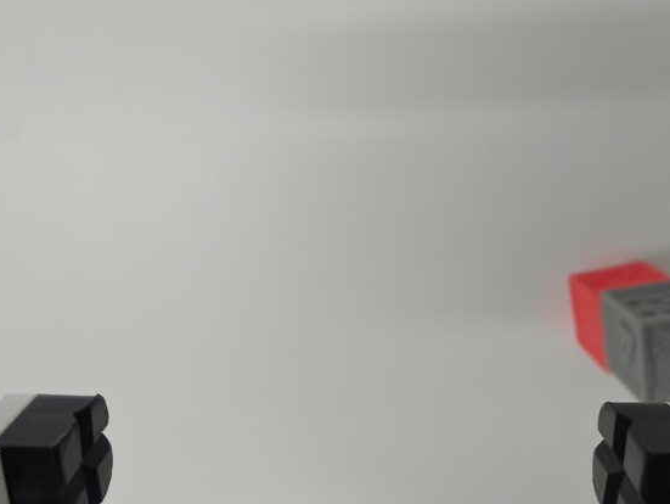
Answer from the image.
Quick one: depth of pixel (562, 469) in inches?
It's roughly 19.0 in from the lens.
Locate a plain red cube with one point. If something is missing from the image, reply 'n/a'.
(594, 309)
